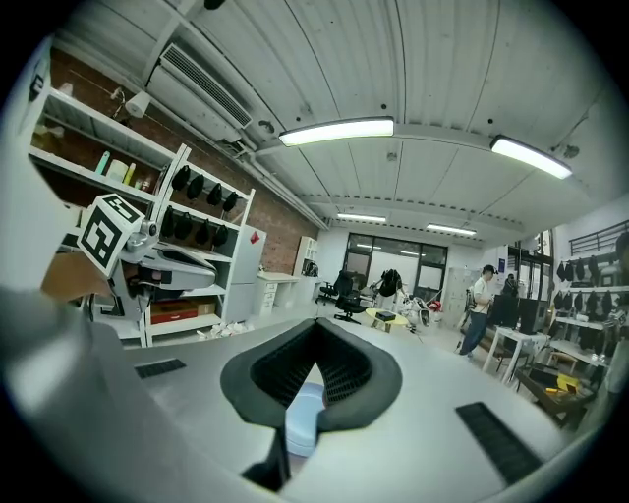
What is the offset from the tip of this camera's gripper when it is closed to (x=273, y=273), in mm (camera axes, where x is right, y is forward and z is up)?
(-1000, 3401, -614)

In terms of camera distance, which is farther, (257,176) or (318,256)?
(318,256)

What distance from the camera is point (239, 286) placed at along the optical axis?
6.614 ft

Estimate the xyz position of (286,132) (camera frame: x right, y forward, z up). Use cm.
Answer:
(-31.3, 137.7, 123.3)

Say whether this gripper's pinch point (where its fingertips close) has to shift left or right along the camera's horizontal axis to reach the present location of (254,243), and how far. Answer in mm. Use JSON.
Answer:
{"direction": "left", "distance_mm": 914}

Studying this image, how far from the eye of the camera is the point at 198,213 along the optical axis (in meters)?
1.292

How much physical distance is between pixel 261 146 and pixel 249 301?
246.5 cm

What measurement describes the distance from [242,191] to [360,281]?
14.448 ft

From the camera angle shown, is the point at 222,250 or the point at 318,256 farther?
the point at 318,256

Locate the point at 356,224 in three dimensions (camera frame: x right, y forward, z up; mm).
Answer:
(1476, 5279, 781)

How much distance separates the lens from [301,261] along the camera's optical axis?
4390 mm

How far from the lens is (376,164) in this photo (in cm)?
209.1

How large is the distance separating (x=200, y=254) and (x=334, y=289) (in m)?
4.030

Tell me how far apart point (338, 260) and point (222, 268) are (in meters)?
4.028

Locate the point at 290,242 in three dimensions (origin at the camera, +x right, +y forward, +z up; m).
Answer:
(-0.700, 4.143, 0.108)

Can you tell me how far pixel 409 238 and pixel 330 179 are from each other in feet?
11.295

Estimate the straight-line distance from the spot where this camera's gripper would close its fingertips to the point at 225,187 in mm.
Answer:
1895

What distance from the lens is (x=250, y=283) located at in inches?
86.45

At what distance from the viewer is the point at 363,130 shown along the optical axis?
1157 millimetres

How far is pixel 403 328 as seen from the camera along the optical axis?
10.294 ft

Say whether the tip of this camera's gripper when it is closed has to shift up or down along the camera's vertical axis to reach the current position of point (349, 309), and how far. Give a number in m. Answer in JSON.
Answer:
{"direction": "down", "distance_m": 1.284}

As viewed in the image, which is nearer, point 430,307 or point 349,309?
point 349,309

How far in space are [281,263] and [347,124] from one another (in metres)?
3.417

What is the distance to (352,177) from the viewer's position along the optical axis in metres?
2.638

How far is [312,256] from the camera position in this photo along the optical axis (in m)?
4.879

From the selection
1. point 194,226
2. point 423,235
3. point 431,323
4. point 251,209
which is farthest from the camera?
point 423,235

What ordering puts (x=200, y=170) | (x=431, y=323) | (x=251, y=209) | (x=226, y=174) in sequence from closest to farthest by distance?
(x=200, y=170)
(x=226, y=174)
(x=251, y=209)
(x=431, y=323)
